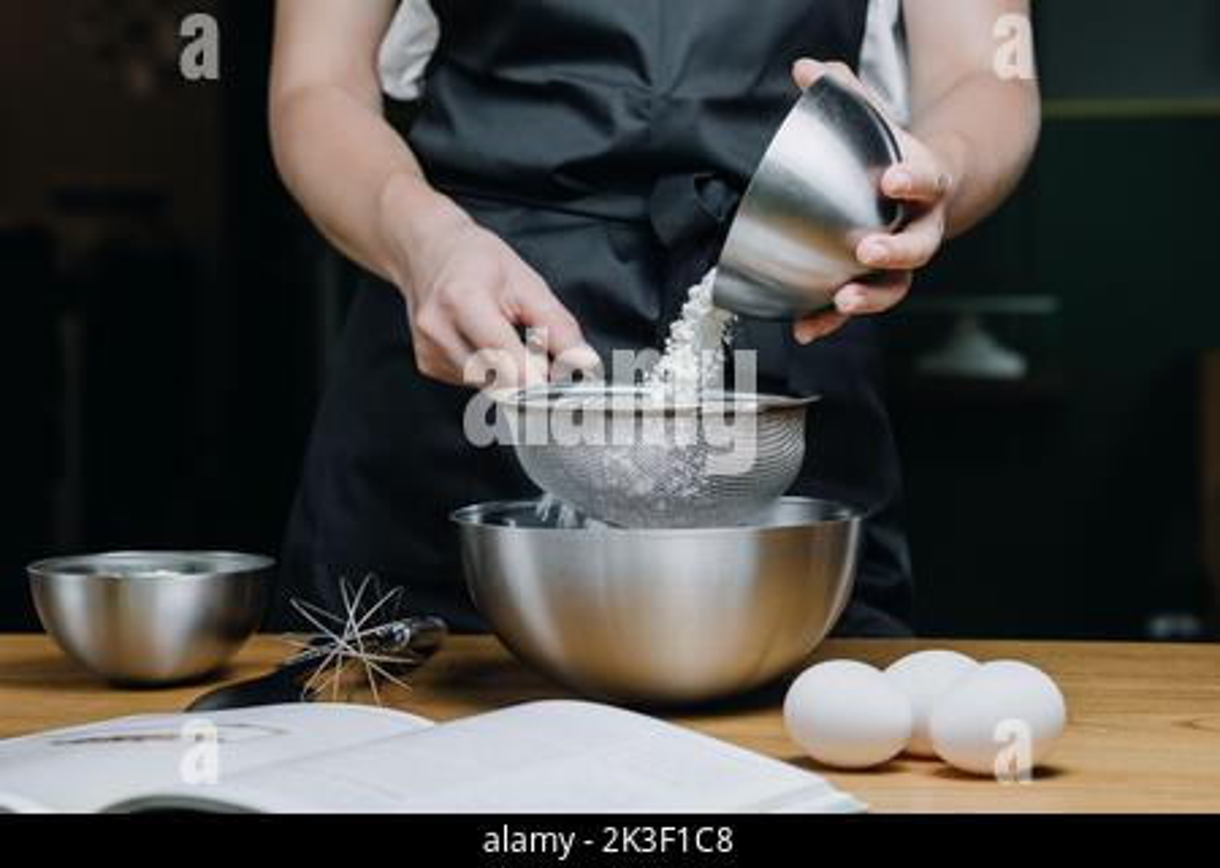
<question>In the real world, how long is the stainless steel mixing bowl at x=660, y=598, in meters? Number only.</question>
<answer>0.19</answer>
